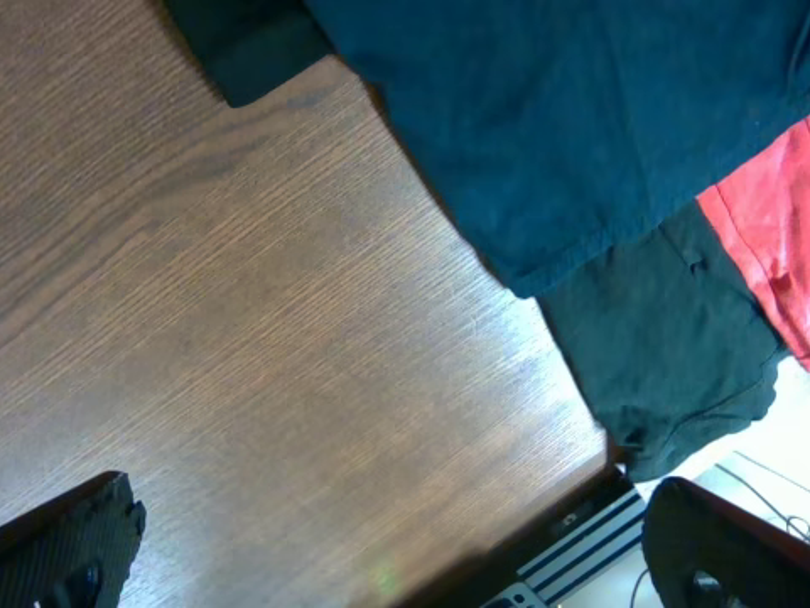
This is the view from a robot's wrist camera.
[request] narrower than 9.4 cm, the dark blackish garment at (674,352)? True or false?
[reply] false
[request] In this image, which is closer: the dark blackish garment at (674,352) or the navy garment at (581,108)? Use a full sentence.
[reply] The dark blackish garment at (674,352) and the navy garment at (581,108) differ in depth, and the closer of them is the navy garment.
